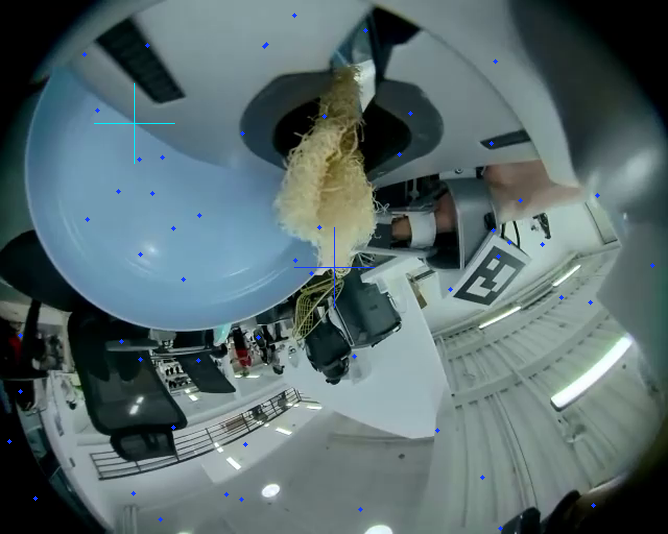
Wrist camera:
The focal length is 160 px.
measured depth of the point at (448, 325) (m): 3.88
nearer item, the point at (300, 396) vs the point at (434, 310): point at (434, 310)
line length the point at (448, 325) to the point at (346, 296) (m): 4.18
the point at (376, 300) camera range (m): 1.60
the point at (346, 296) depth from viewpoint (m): 1.61
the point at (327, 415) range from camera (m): 4.61
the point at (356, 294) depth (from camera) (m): 1.56
